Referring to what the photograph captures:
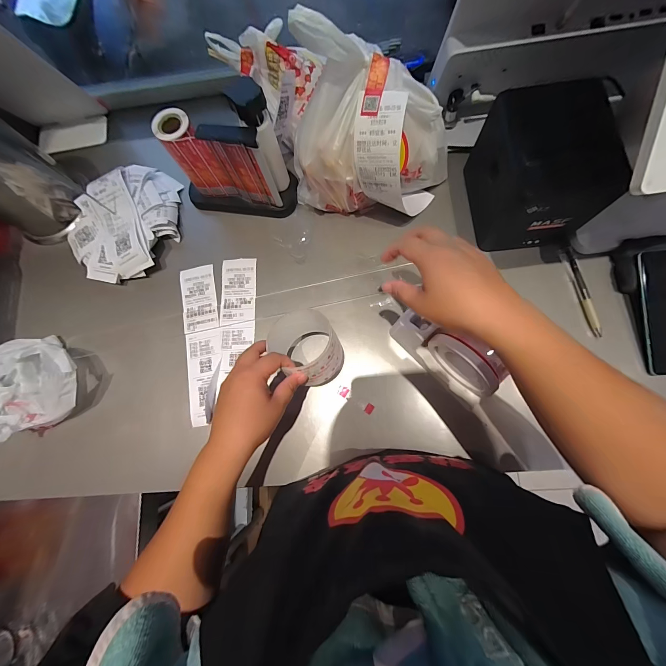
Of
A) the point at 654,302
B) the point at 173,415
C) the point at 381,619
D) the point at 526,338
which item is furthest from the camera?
the point at 173,415

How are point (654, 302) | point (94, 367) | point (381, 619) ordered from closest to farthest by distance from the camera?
point (381, 619), point (654, 302), point (94, 367)

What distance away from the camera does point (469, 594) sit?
16.1 centimetres

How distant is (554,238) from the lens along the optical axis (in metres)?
0.425

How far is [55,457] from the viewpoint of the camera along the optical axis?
0.425 metres

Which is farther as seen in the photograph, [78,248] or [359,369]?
[78,248]

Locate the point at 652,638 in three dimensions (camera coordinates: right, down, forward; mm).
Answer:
(146, 139, 136)

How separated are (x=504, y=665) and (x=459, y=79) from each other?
61.0 centimetres

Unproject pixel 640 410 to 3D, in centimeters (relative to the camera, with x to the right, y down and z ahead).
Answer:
(21.1, 5.3, 20.4)

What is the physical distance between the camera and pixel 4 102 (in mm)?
504

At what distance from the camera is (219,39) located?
1.417 feet

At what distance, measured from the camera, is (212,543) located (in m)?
0.270

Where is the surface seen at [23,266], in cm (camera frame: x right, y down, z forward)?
(-53.6, -11.5, 51.6)

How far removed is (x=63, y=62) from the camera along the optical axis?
150.6 cm

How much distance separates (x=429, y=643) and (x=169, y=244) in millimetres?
564

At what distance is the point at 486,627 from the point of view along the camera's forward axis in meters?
0.146

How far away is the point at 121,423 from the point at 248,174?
0.429 meters

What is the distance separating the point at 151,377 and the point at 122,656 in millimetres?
412

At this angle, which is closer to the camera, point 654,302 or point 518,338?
point 518,338

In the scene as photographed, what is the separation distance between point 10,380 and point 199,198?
41.2 cm

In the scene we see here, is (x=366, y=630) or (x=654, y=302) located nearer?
(x=366, y=630)

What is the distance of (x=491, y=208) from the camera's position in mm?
410

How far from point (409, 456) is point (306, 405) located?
16.2 cm
